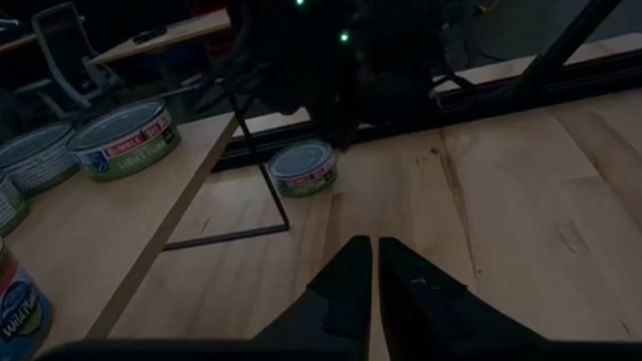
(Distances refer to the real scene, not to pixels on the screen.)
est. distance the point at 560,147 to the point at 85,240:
0.466 m
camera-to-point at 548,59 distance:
0.518 m
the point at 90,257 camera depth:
0.256 m
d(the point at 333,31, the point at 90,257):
0.254 m
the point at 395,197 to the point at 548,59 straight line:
0.274 m
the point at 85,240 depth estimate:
0.274 m
